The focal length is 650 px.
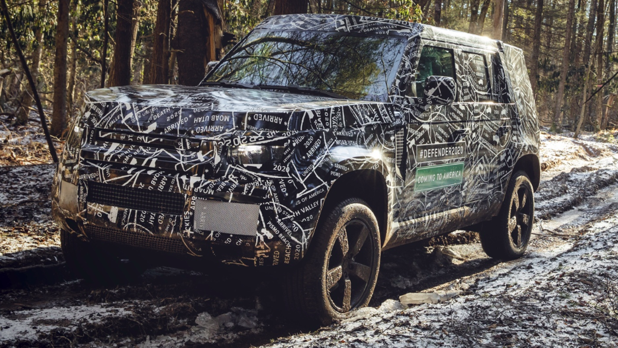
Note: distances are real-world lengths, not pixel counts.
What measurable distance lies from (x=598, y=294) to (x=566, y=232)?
4.17 m

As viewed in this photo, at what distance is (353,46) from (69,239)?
264 cm

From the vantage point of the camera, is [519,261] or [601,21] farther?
[601,21]

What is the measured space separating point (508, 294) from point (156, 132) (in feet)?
9.09

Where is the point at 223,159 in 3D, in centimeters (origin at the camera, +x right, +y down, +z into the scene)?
(-49, -8, 373)

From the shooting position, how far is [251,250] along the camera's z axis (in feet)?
12.4

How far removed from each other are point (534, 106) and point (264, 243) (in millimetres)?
4688

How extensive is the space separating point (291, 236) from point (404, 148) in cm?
141

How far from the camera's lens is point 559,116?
38312 mm

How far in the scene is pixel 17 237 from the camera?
238 inches

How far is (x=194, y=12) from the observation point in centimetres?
920

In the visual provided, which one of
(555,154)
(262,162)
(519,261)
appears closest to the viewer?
(262,162)

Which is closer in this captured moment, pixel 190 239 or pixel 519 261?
pixel 190 239

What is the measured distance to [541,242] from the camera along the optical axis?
8047mm

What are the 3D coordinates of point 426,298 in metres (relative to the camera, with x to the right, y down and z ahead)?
(0.92, 0.98, 5.11)

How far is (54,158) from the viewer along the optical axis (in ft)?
25.2

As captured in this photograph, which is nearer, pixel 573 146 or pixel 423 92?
pixel 423 92

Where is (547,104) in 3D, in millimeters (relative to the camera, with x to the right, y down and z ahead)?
(22090, -6448, 60312)

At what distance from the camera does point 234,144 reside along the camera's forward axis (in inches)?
148

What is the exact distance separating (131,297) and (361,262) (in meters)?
1.67

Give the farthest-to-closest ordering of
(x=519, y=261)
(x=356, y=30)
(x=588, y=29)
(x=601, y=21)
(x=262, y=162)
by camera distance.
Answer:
1. (x=588, y=29)
2. (x=601, y=21)
3. (x=519, y=261)
4. (x=356, y=30)
5. (x=262, y=162)

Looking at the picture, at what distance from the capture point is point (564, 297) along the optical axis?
4.54 m

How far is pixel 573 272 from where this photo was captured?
5262 mm
